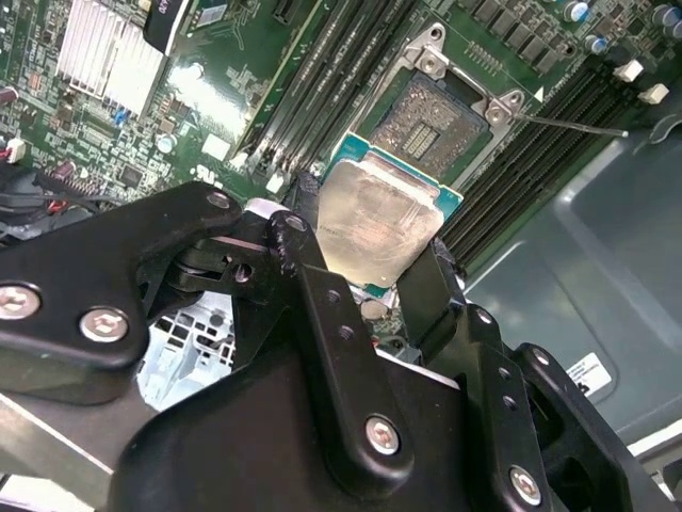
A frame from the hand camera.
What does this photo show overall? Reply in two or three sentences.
A black robotic gripper is working over the inside of an open computer. It has a square metal-topped chip between its fingers, close to an open socket on a green circuit board. Rows of dark memory slots, a silver heatsink and a grey metal panel surround the work area.
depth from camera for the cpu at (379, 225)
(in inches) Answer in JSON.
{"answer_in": 5.7}
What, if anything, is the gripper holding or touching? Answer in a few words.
A CPU with a metal top
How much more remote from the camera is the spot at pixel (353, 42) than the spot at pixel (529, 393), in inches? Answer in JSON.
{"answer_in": 4.1}
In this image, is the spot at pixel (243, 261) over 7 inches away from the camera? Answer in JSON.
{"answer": false}
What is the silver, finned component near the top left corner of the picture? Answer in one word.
Heatsink
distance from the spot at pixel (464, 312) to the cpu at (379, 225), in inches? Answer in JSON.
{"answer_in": 1.6}
